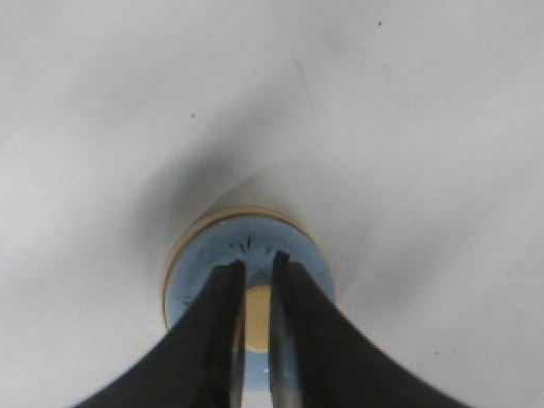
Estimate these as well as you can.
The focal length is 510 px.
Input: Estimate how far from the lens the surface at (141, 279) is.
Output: The distance from the camera to the surface at (141, 279) is 7.4 inches.
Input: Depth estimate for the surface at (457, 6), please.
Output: The surface at (457, 6) lies at roughly 7.8 inches from the camera.
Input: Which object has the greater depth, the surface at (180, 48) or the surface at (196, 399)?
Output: From the camera's viewpoint, the farther of the surface at (180, 48) and the surface at (196, 399) is the surface at (180, 48).
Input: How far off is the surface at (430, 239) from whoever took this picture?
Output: The surface at (430, 239) has a depth from the camera of 8.0 inches.
